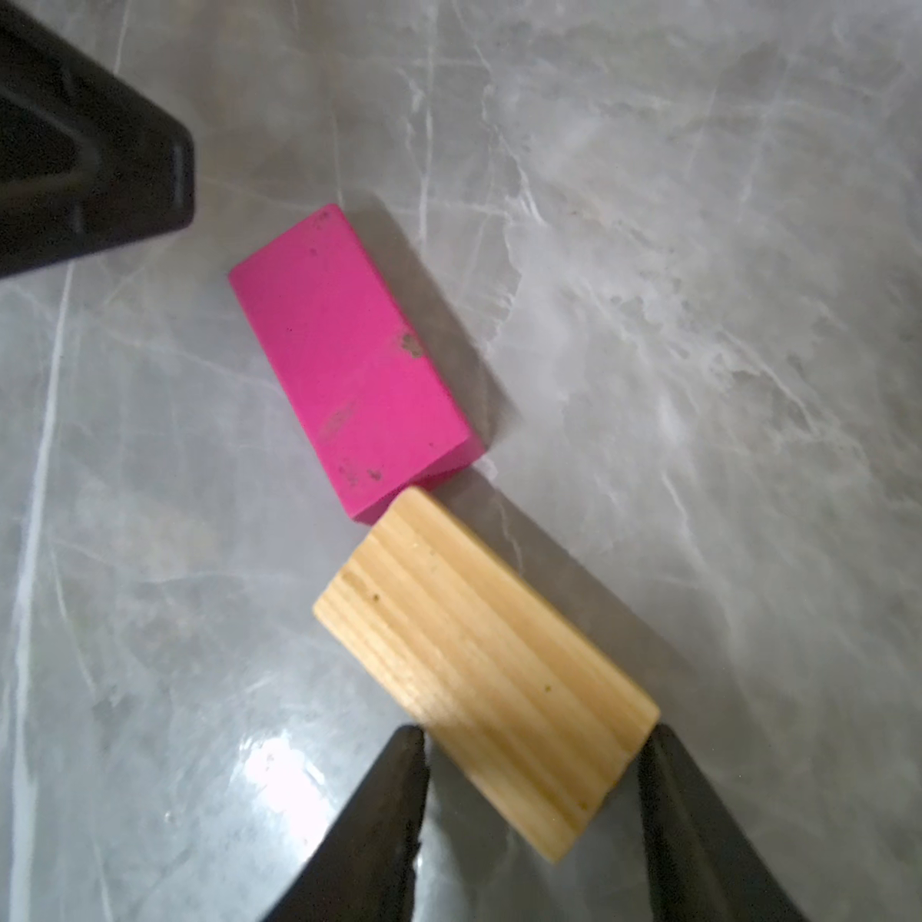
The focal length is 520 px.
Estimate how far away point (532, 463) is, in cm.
11.2
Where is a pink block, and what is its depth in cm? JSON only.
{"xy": [381, 417], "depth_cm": 10.2}
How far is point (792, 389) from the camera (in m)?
0.110
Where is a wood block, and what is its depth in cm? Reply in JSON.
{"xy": [525, 702], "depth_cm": 8.9}
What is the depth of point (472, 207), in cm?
12.6
